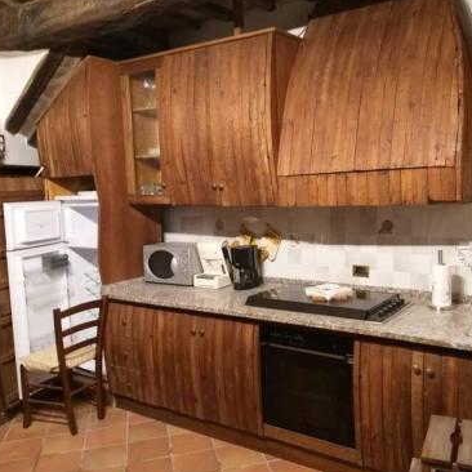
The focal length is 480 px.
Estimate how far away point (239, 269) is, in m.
2.99
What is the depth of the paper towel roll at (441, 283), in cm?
237.9
